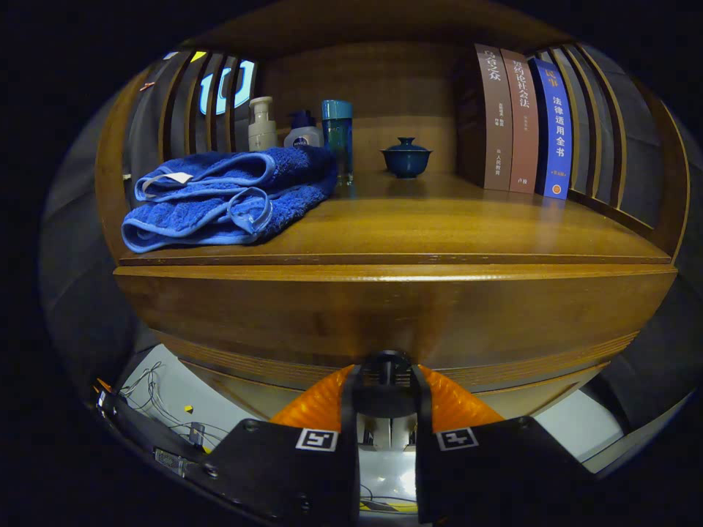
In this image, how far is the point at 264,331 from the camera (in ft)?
0.43

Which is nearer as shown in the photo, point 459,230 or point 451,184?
point 459,230

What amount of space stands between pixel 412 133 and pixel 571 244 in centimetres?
36.8

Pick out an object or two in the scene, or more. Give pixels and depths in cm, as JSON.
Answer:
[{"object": "small dark knob", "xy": [387, 363], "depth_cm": 11.8}, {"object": "folded blue towel", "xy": [228, 195], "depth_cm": 14.2}, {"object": "teal bottle", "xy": [339, 138], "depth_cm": 27.3}, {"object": "countertop", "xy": [471, 226], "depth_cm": 13.2}, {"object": "small dark-capped bottle", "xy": [303, 132], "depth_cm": 29.6}, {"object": "small dark blue lidded cup", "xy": [406, 158], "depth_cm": 28.7}]

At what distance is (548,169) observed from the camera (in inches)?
7.98

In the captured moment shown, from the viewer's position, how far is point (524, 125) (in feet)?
0.60

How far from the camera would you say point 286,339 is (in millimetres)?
130

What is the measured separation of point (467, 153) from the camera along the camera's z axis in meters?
0.30

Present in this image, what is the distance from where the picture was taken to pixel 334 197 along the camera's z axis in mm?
232

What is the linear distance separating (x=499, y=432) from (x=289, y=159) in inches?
8.36

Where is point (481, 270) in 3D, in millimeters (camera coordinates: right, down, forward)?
(58, 3, 96)

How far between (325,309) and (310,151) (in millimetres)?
164

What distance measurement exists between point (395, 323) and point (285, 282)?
0.186 feet

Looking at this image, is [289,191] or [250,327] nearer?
[250,327]

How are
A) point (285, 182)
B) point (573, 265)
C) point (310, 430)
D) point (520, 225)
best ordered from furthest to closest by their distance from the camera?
point (285, 182) → point (520, 225) → point (573, 265) → point (310, 430)

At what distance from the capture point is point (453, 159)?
14.81 inches

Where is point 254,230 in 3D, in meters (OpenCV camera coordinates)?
(-0.056, -0.022, 0.129)

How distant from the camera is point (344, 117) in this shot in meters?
0.26
